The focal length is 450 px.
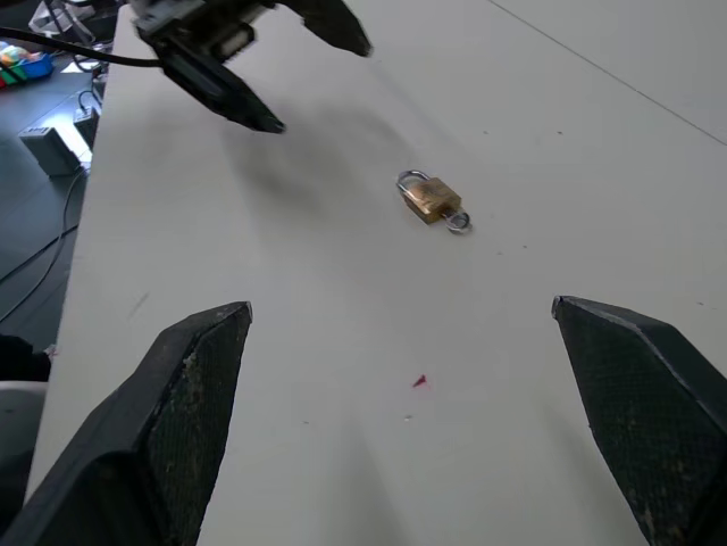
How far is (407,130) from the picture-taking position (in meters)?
0.298

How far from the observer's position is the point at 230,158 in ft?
0.982

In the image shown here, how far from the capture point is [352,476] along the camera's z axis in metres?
0.161

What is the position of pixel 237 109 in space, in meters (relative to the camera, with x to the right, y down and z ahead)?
(-0.065, -0.088, 0.239)

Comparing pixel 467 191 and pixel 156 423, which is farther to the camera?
pixel 467 191

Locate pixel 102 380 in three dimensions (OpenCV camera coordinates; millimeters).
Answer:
(-117, 49, 202)

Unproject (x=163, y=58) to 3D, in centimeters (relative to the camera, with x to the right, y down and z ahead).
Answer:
(-10.9, -12.0, 24.6)

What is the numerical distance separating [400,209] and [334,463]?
13.9 centimetres

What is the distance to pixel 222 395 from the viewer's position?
0.082 meters

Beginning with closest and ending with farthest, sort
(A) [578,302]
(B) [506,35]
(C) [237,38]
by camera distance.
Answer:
(A) [578,302]
(C) [237,38]
(B) [506,35]

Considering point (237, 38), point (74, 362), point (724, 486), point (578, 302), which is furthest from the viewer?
point (237, 38)

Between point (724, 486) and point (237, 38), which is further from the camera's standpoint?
point (237, 38)

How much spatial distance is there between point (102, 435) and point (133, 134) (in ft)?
1.107

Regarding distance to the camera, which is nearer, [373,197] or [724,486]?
[724,486]

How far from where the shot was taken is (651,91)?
0.295 metres

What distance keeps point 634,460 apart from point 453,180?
0.206m

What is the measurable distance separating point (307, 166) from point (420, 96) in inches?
4.20

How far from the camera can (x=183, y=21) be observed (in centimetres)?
23.5

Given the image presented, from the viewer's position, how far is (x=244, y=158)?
29.7cm

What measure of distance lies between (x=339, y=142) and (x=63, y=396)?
0.690 feet

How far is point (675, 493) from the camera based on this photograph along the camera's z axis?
0.064 m

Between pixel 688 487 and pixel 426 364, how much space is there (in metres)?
0.126

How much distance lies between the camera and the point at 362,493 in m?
0.157
